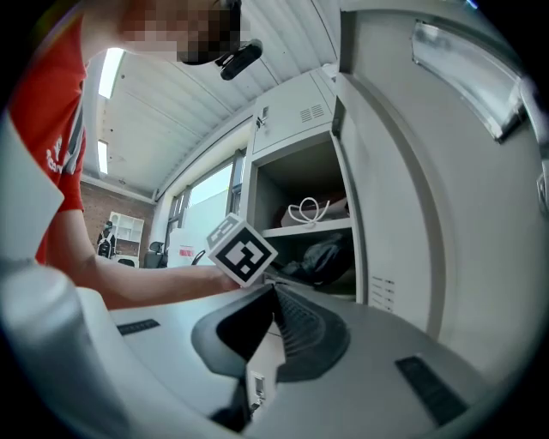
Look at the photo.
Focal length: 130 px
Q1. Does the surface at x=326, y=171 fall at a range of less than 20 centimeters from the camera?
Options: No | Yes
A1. No

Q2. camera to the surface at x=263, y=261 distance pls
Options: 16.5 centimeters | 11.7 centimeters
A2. 16.5 centimeters

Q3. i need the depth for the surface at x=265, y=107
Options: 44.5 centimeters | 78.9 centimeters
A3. 44.5 centimeters

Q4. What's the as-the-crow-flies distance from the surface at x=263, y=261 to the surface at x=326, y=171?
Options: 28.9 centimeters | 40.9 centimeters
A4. 40.9 centimeters

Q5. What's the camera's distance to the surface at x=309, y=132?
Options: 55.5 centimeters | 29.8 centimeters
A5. 29.8 centimeters

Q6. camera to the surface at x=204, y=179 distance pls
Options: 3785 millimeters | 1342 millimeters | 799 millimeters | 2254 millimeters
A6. 2254 millimeters

